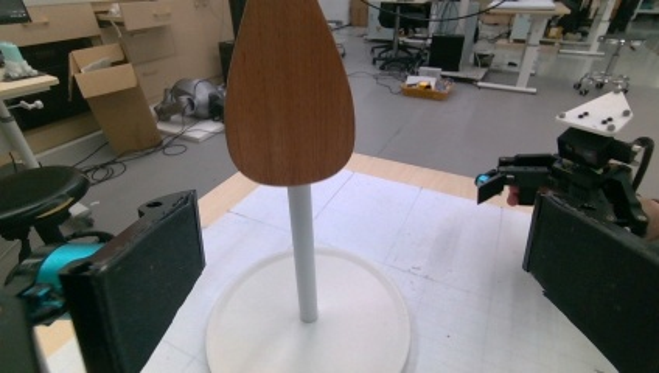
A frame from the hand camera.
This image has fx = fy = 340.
Operator: I'd like to know the distance between the blade at (x=289, y=94) and the point at (x=53, y=167). (Unit: centimetres)
Robot: approximately 120.5cm
Operator: I'd like to know the distance between the point at (x=17, y=139) and the point at (x=473, y=274). (Unit: centimetres)
Robot: approximately 190.1cm
Operator: I'd like to know the distance between the point at (x=384, y=257) and the point at (x=106, y=24). (Unit: centimetres)
Robot: approximately 272.7cm
